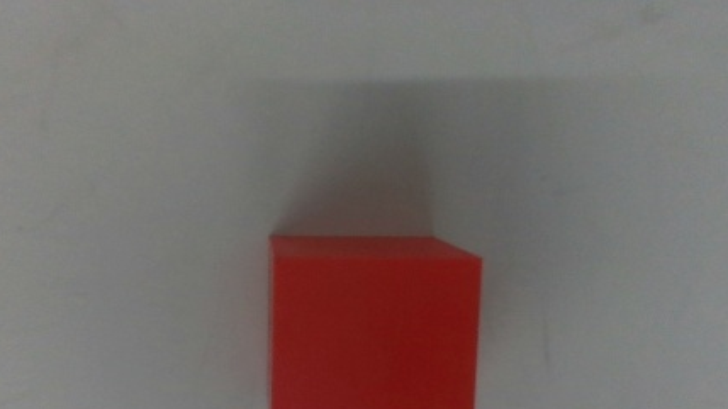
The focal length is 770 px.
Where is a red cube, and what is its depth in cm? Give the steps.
Pixel: (372, 347)
Edge pixels: (270, 350), (477, 350)
Apparent size = 477 - 270 = 207 px
True size: about 4.7 cm
Distance from the camera = focal length * true size / apparent size = 770 * 4.7 / 207 = 17.5 cm
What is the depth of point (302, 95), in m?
0.216
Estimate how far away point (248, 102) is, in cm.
21.5
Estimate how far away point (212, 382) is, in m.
0.228
